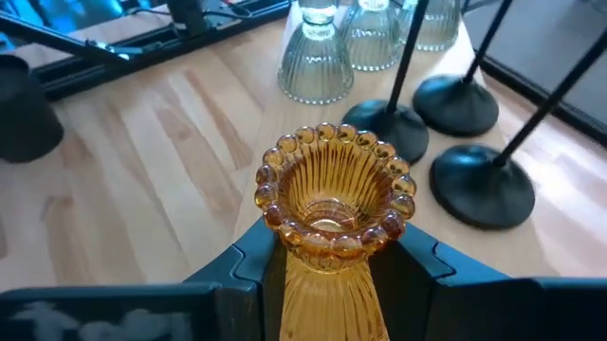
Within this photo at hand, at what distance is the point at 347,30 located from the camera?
0.284m

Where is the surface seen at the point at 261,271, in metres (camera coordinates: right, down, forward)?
(-0.008, 0.020, 0.062)

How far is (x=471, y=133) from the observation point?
24.0 cm

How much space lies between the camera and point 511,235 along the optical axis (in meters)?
0.198

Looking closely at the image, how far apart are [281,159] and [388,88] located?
22.2cm

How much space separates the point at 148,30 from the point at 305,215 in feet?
2.042

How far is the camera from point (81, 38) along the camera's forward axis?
572mm

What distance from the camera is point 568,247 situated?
1.119 feet

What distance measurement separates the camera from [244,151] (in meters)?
0.419

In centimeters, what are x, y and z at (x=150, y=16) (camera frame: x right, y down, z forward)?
(-30.3, -30.7, 60.8)

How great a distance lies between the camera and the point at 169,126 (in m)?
0.445

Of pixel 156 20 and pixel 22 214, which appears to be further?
pixel 156 20

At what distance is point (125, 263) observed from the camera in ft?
1.088

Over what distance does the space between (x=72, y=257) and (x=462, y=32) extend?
0.490m

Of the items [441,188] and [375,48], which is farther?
[375,48]

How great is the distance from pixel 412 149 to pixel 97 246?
0.345 meters

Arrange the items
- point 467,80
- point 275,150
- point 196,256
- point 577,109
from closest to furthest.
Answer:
point 275,150 < point 467,80 < point 196,256 < point 577,109
